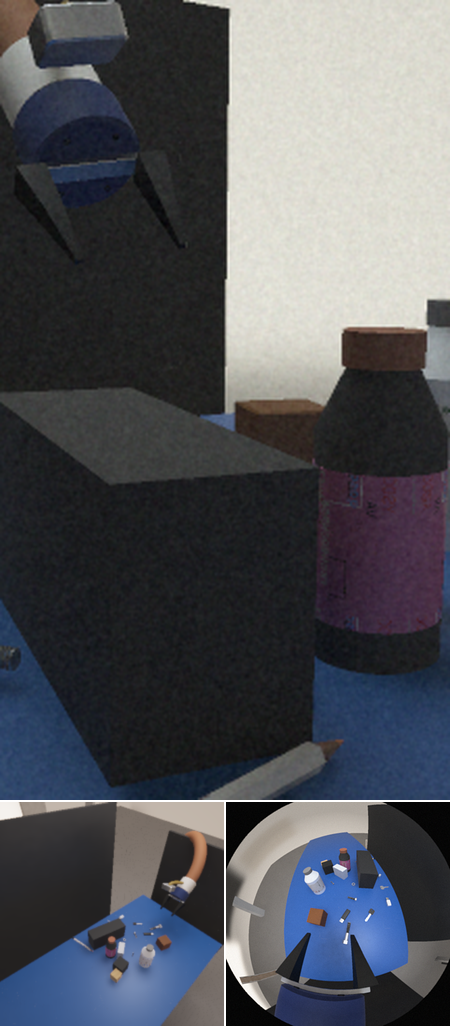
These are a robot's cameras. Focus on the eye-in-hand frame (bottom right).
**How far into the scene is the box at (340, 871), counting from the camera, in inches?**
10.7

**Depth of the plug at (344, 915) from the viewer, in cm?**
25.8

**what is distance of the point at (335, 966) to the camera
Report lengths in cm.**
22.1

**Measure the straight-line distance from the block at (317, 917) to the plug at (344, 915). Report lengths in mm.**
94

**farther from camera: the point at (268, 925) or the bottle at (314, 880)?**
point at (268, 925)

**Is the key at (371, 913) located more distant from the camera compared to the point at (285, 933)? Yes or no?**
No

